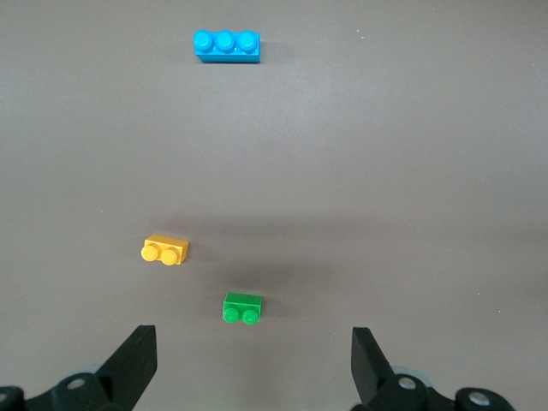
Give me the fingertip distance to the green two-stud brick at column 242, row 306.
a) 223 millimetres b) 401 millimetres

b

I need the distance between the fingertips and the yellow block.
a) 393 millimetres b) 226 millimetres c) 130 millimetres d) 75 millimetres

a

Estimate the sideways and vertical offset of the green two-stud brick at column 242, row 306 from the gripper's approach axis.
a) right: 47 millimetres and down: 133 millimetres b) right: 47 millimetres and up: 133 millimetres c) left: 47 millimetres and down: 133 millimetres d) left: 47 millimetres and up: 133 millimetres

c

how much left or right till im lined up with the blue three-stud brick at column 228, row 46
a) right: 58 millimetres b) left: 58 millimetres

b

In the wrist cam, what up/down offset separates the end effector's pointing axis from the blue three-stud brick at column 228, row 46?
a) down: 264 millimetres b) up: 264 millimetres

b

